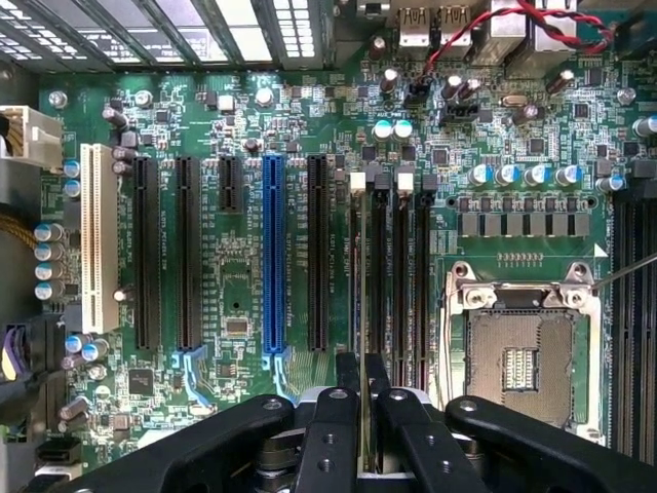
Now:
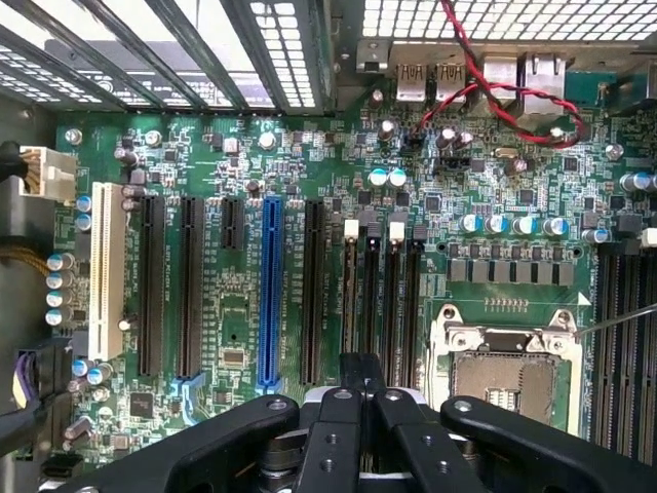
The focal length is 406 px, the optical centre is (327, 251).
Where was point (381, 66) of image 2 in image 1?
[383, 7]
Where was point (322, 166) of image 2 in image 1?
[323, 122]
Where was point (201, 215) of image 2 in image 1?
[197, 177]
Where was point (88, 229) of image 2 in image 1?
[77, 195]
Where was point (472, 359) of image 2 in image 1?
[488, 318]
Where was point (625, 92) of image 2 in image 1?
[636, 33]
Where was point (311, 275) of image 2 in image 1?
[316, 236]
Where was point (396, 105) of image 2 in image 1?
[399, 55]
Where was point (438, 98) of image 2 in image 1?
[443, 42]
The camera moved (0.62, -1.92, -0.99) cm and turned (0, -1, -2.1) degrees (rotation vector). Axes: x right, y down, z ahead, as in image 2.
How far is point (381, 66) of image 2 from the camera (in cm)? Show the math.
Same point in image 1: (383, 7)
Lens distortion: small
Corrected for the turn = (383, 7) rotated by (0, 1, 2.1) degrees = (399, 9)
Disparity in y = 9 - 66 = -57 px
Pixels from centre = 9 - 251 = -242 px
Depth = (focal length · move down - pixels from centre · move ahead) / disparity = (406 · (-1.92) - (-242) · (-0.99)) / (-57) = (-779.52 - 239.58) / (-57) = -1019.1 / (-57) = 17.9 cm
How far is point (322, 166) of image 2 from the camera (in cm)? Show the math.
Same point in image 1: (323, 122)
Lens distortion: small
Corrected for the turn = (323, 122) rotated by (0, 1, 2.1) degrees = (335, 122)
Disparity in y = 122 - 166 = -44 px
Pixels from centre = 122 - 251 = -129 px
Depth = (focal length · move down - pixels from centre · move ahead) / disparity = (406 · (-1.92) - (-129) · (-0.99)) / (-44) = (-779.52 - 127.71) / (-44) = -907.23 / (-44) = 20.6 cm
